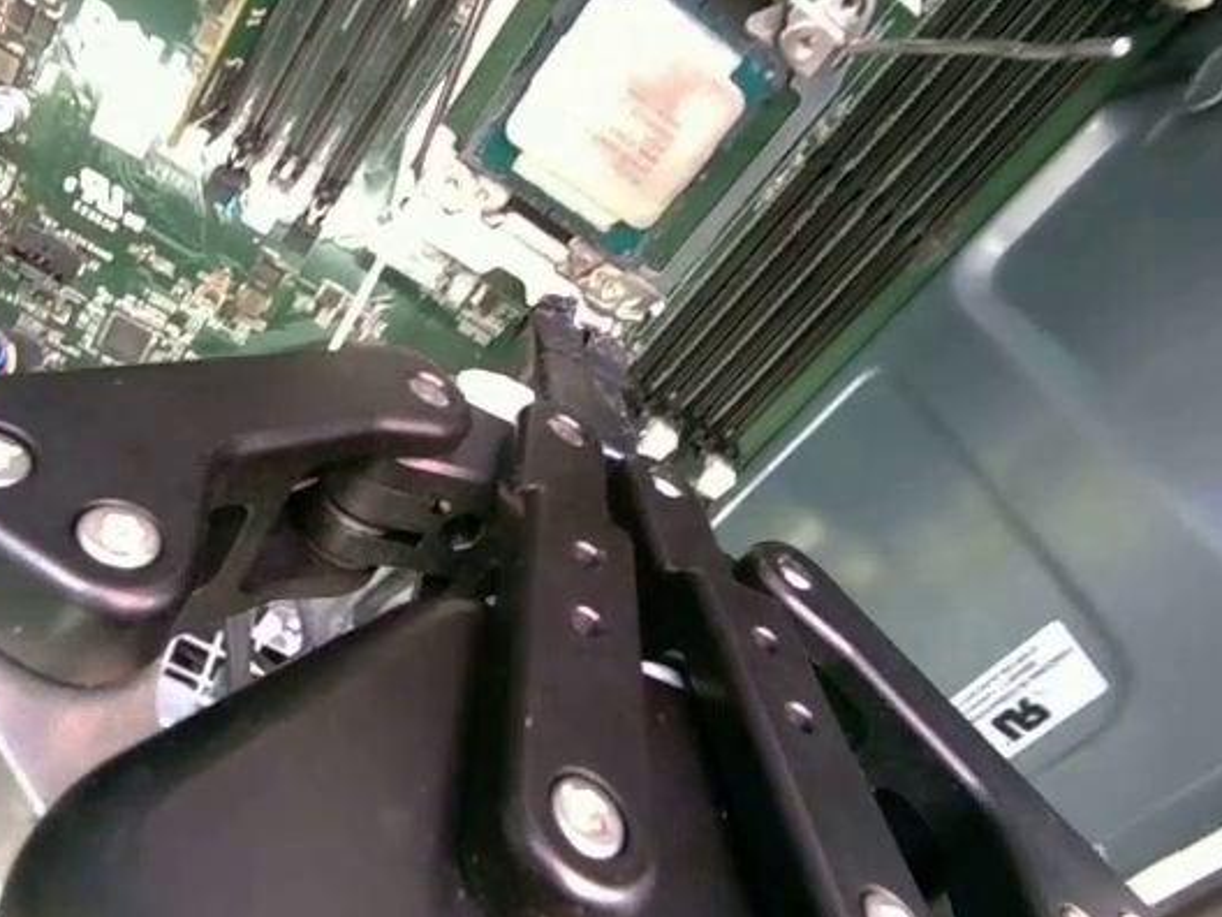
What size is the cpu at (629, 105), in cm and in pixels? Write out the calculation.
Real size: about 4.9 cm
Endpoints: (556, 201), (696, 18)
Apparent size = sqrt((696 - 556)^2 + (201 - 18)^2) = 230 px
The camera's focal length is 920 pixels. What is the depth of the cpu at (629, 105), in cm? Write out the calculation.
Distance from the camera = focal length * real size / apparent size = 920 * 4.9 / 230 = 19.6 cm
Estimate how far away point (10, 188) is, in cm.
22.5
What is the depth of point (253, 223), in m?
0.210
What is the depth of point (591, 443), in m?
0.121
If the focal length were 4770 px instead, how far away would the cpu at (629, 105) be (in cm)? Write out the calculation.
Distance from the camera = focal length * real size / apparent size = 4770 * 4.9 / 230 = 101.6 cm
